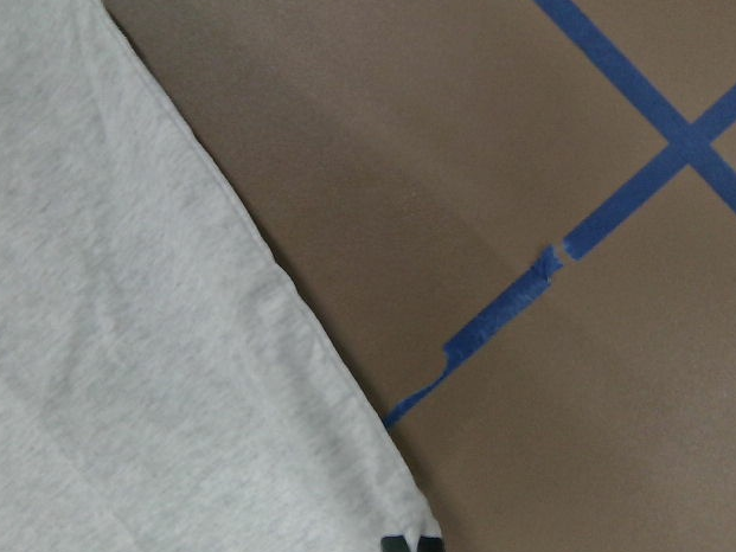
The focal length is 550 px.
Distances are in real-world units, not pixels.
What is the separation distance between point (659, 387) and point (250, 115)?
0.616 feet

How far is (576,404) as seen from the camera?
0.680 ft

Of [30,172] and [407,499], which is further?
[30,172]

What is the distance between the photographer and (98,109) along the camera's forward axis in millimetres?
221

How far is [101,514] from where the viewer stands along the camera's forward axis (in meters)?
0.222

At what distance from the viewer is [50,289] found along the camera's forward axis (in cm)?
22.3

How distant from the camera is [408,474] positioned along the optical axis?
18.9cm

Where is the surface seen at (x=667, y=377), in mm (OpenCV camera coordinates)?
(111, 38, 204)

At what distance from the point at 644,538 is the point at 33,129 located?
0.289 metres

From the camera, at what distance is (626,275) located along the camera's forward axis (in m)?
0.205

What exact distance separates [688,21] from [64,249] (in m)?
0.257

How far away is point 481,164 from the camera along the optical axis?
0.687ft

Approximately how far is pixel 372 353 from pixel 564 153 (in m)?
0.105

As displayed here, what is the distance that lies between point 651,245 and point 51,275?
0.773 feet

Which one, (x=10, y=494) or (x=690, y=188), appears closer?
(x=690, y=188)

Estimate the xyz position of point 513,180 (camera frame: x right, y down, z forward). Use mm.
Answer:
(55, -36, 208)

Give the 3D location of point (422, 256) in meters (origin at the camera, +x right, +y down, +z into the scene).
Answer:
(0.021, -0.008, 0.211)

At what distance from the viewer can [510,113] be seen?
8.20 inches

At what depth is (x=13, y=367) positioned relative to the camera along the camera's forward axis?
0.734ft

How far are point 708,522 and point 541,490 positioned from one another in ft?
0.203
